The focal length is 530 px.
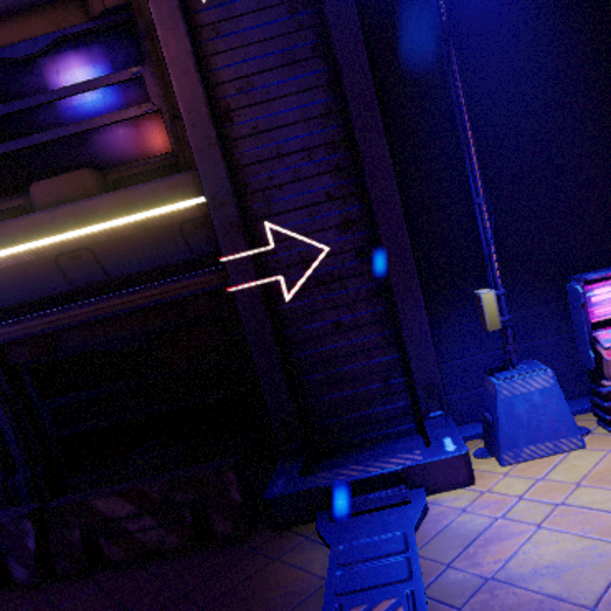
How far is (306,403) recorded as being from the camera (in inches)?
303

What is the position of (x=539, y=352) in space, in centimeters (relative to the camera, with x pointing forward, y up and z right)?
(742, -71, 347)

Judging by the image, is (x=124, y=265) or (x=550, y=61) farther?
(x=124, y=265)

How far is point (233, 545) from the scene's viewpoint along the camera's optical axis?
610 cm

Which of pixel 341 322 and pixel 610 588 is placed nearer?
pixel 610 588

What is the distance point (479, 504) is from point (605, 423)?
219 cm

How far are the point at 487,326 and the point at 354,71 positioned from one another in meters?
3.65

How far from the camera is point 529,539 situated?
4471mm

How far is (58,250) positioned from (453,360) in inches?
233

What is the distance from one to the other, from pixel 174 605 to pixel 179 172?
631 cm

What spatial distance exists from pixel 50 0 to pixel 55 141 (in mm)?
1962

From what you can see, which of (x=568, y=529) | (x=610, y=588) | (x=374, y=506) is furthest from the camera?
(x=374, y=506)

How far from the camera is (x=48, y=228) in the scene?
820cm

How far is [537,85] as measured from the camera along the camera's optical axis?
23.6 ft

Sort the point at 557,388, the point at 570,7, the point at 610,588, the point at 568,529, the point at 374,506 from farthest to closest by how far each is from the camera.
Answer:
the point at 570,7, the point at 557,388, the point at 374,506, the point at 568,529, the point at 610,588

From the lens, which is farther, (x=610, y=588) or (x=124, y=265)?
(x=124, y=265)

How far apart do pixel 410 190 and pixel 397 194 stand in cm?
47

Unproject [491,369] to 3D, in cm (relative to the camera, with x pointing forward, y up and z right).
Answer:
(678, -87, 250)

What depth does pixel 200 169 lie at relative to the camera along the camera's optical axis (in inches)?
292

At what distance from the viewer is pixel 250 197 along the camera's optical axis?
7585 mm

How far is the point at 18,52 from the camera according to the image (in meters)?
9.16

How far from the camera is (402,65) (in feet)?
24.3

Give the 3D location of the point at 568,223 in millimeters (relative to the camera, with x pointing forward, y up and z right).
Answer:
(7253, 1130, 3738)
